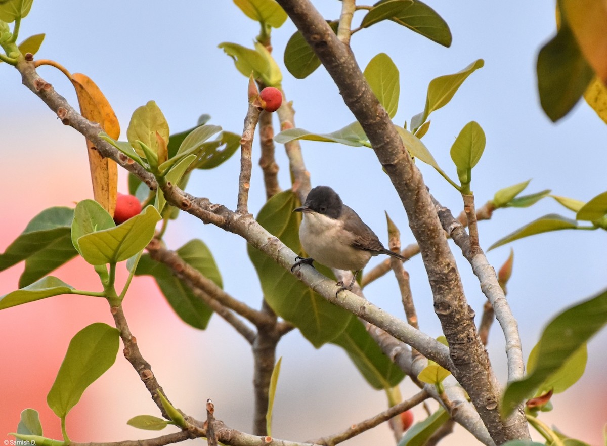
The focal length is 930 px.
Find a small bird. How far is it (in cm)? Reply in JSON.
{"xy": [336, 234], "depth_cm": 82.5}
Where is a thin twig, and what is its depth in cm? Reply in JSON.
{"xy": [204, 282], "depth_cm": 74.8}
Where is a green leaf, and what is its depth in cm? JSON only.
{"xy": [287, 284], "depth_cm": 74.4}
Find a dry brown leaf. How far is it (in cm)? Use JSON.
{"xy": [112, 127], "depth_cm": 64.0}
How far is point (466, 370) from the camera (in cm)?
52.9
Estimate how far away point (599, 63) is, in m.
0.388
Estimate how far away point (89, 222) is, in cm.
56.4
